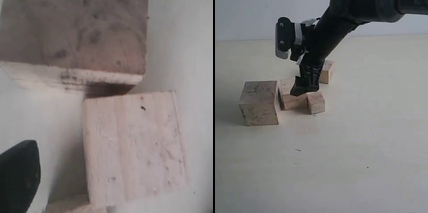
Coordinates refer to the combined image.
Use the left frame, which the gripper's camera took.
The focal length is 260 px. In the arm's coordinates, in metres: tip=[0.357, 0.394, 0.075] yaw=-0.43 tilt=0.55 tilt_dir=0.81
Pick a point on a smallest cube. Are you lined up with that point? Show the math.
Smallest cube: pixel (75, 211)
Spot straight below the gripper: (133, 154)
Error right in the picture ≈ -0.030 m
Error up in the picture ≈ -0.037 m
Picture right, in the arm's axes = (cos(yaw), sin(yaw)) = (cos(-0.43), sin(-0.43)) = (0.909, -0.417)
Picture up, in the arm's axes = (-sin(yaw), cos(yaw)) = (0.417, 0.909)
Move = error right × picture right + error up × picture up = -0.030 × (0.909, -0.417) + (-0.037) × (0.417, 0.909) = (-0.043, -0.021) m
New position = tip + move = (0.357, 0.394) + (-0.043, -0.021) = (0.314, 0.373) m
Distance to move = √((-0.043)² + (-0.021)²) = 0.048 m
Lined up (within 0.02 m)? 0.048 ≥ 0.02, so no
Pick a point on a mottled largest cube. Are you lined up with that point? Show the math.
Mottled largest cube: pixel (75, 23)
Spot straight below the gripper: (133, 154)
Error right in the picture ≈ -0.036 m
Error up in the picture ≈ 0.069 m
Picture right, in the arm's axes = (cos(yaw), sin(yaw)) = (cos(-0.43), sin(-0.43)) = (0.909, -0.417)
Picture up, in the arm's axes = (-sin(yaw), cos(yaw)) = (0.417, 0.909)
Move = error right × picture right + error up × picture up = -0.036 × (0.909, -0.417) + 0.069 × (0.417, 0.909) = (-0.004, 0.078) m
New position = tip + move = (0.357, 0.394) + (-0.004, 0.078) = (0.353, 0.472) m
Distance to move = √((-0.004)² + 0.078²) = 0.078 m
Lined up (within 0.02 m)? 0.078 ≥ 0.02, so no
